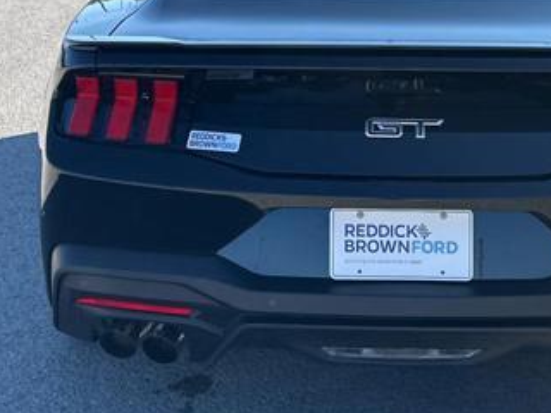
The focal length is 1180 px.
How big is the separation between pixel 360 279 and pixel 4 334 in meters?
1.66

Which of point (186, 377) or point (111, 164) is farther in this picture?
point (186, 377)

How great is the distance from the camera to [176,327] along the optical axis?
3.08 meters

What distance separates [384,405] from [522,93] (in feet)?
3.87

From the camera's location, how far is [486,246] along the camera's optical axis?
2.88m

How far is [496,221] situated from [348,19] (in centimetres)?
72

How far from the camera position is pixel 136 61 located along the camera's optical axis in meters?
2.96

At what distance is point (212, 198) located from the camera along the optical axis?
295 centimetres

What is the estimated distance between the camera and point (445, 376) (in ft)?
12.5

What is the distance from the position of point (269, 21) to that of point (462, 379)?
1345mm

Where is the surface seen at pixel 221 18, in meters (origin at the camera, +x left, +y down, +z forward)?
(0.15, -0.52, 3.26)

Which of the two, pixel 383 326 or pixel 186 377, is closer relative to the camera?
pixel 383 326

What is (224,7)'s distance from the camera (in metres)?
3.38

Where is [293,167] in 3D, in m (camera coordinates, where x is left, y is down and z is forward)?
(-0.04, -0.10, 2.91)

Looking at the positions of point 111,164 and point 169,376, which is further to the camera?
point 169,376

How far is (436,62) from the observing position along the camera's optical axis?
2.82m

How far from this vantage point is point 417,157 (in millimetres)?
2883

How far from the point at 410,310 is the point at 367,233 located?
0.22 m

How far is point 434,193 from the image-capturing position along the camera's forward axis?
286 cm

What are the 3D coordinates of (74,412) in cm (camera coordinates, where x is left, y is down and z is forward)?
(59, 60, 358)

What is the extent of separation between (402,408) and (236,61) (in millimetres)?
1276
